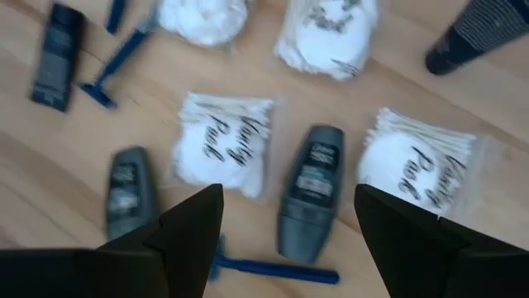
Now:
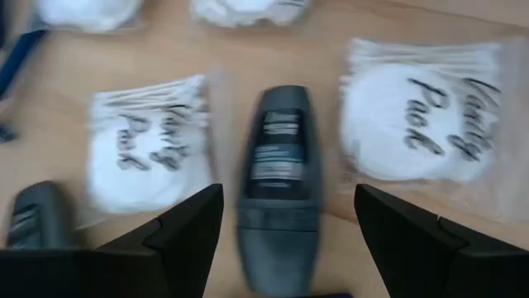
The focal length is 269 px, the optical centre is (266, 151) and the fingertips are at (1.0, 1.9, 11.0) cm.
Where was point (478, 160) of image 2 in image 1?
[440, 208]
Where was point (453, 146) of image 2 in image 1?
[427, 196]
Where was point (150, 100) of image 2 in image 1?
[231, 109]
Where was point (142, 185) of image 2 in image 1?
[217, 171]
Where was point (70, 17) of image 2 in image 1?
[180, 28]
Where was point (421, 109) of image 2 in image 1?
[414, 168]
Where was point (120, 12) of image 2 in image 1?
[219, 36]
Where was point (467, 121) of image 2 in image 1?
[440, 183]
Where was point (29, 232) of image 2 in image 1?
[129, 182]
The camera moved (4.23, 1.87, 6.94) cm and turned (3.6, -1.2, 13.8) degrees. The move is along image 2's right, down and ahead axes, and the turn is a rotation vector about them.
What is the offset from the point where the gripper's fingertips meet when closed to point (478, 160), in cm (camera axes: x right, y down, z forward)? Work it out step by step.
Same point in image 1: (440, 208)
Lens distortion: small
With the camera's turn undone = (440, 208) rotated by (-3.6, 1.2, -13.8) degrees = (461, 181)
Disparity in y = 181 - 160 = 21 px
Pixels from centre = 181 - 151 = 30 px
Depth = (focal length · move down - pixels from centre · move ahead) / disparity = (269 · 1.87 - 30 · 6.94) / 21 = (503.03 - 208.2) / 21 = 294.83 / 21 = 14.0 cm
Right of the camera ≈ 11.2 cm
Down from the camera ≈ 0.5 cm
From the fingertips = (right, down, depth) - fingertips = (11.2, 0.5, 14.0) - (1.0, 1.9, 11.0) = (10.2, -1.4, 3.0) cm
If I closed now, would that point be between the fingertips? no
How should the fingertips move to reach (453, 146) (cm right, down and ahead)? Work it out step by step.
Same point in image 1: (427, 196)
Lens distortion: small
With the camera's turn undone = (427, 196) rotated by (-3.6, 1.2, -13.8) degrees = (444, 173)
Disparity in y = 173 - 146 = 27 px
Pixels from centre = 173 - 151 = 22 px
Depth = (focal length · move down - pixels from centre · move ahead) / disparity = (269 · 1.87 - 22 · 6.94) / 27 = (503.03 - 152.68) / 27 = 350.35 / 27 = 13.0 cm
Right of the camera ≈ 9.2 cm
Down from the camera ≈ -0.3 cm
From the fingertips = (right, down, depth) - fingertips = (9.2, -0.3, 13.0) - (1.0, 1.9, 11.0) = (8.2, -2.2, 2.0) cm
If I closed now, would that point be between the fingertips? no
